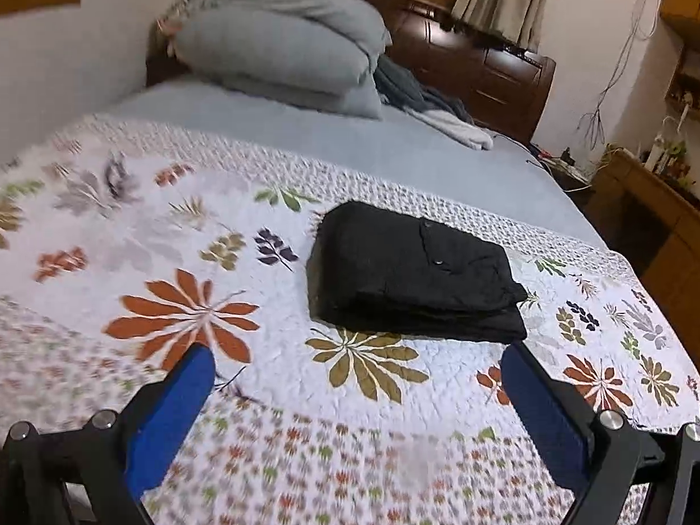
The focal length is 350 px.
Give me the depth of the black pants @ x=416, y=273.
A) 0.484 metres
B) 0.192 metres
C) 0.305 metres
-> A) 0.484 metres
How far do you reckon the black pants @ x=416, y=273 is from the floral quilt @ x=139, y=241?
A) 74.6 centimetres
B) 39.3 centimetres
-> B) 39.3 centimetres
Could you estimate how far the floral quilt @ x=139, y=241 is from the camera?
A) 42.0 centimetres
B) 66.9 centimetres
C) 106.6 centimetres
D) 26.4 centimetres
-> A) 42.0 centimetres
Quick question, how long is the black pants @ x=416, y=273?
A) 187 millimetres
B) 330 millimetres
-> B) 330 millimetres
